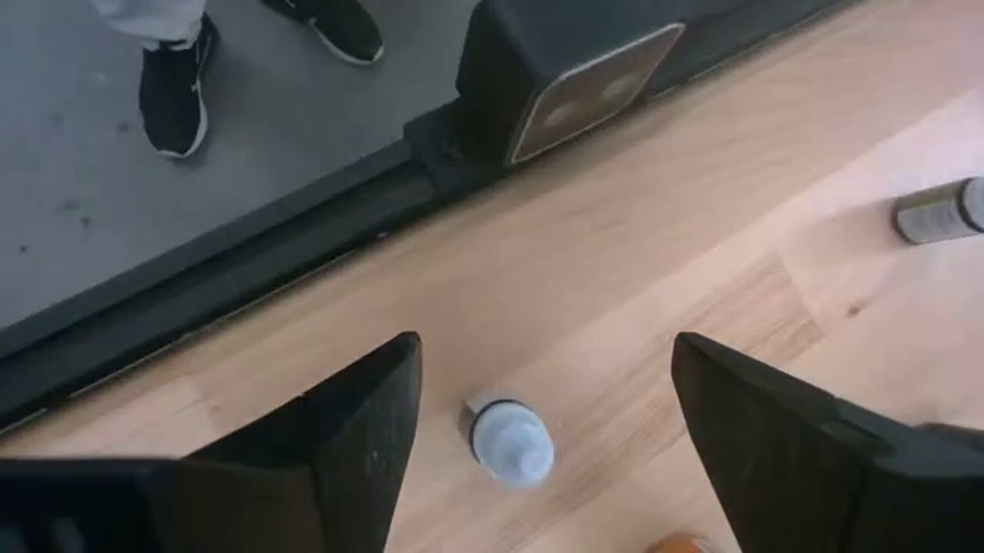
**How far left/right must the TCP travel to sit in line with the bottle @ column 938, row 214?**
Right: 14.2 cm.

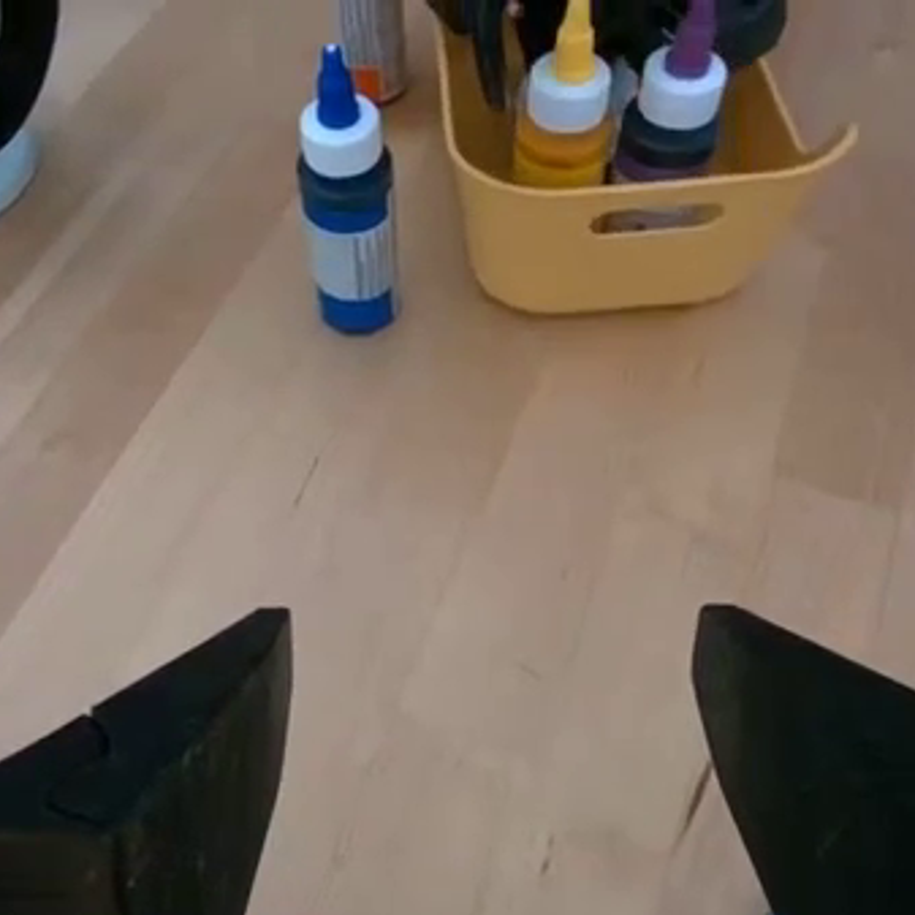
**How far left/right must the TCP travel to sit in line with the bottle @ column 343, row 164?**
Left: 2.7 cm.

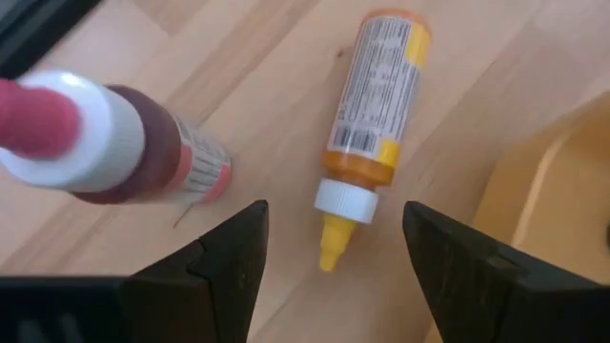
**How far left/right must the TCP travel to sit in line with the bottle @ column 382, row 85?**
Right: 2.3 cm.

